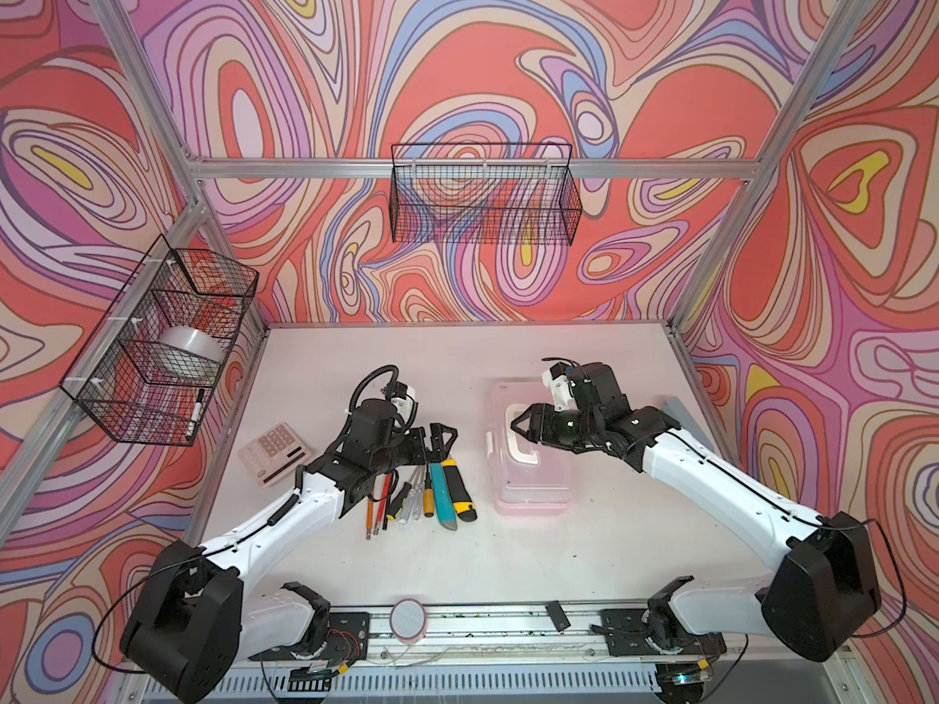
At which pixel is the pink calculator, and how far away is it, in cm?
(275, 452), 95.2 cm
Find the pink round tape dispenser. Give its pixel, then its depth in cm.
(409, 621), 71.5 cm
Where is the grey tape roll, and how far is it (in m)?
(187, 340), 0.755 m
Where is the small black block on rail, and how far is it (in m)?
(560, 621), 0.761 m
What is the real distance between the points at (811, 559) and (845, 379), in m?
0.479
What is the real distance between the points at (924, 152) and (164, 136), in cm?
125.4
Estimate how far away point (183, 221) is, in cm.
90.2
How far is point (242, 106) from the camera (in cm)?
84.7
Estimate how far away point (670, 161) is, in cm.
94.0
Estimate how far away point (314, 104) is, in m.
0.851
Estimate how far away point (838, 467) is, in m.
0.750
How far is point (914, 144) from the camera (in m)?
0.631
